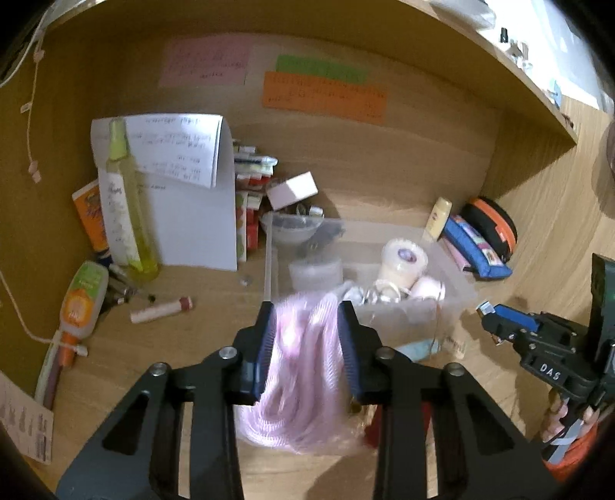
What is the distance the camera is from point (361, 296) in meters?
0.250

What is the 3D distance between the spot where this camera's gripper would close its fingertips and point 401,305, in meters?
0.127

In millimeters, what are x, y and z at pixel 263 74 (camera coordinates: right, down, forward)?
(-68, -267, 286)

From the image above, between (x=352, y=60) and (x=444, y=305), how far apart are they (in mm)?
381

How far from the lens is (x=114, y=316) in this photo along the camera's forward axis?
214mm

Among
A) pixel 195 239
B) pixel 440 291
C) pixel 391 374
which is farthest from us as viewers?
pixel 195 239

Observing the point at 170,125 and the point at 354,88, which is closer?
the point at 170,125

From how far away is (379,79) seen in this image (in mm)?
308

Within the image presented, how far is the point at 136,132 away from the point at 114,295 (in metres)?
0.208

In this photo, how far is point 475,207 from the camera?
1.360 feet

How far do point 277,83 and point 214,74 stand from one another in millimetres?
102

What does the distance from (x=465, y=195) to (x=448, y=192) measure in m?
0.060

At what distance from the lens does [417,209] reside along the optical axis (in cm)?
47.4

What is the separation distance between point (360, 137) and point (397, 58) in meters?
0.167

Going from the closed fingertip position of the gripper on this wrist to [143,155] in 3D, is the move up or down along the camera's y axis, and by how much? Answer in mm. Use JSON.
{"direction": "up", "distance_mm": 137}

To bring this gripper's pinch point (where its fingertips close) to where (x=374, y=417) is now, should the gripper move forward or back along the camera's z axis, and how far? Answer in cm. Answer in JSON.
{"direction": "forward", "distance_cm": 4.2}

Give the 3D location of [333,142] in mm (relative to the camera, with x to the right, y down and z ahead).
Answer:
(44, -181, 371)

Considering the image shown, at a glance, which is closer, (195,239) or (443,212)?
(195,239)

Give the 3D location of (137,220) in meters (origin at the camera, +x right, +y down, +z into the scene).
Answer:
(-0.211, -0.035, 0.236)

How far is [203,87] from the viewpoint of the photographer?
0.278 m

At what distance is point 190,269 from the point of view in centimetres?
31.1

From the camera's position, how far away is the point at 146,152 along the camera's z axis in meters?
0.195

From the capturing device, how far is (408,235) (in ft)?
1.175

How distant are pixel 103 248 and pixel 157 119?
21.4 cm

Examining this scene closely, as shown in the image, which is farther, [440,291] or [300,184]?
[300,184]

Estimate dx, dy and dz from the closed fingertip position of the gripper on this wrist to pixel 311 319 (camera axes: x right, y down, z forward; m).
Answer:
(0.003, 0.007, 0.007)

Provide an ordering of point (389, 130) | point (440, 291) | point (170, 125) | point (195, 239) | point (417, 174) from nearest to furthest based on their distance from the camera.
point (170, 125) < point (440, 291) < point (195, 239) < point (389, 130) < point (417, 174)
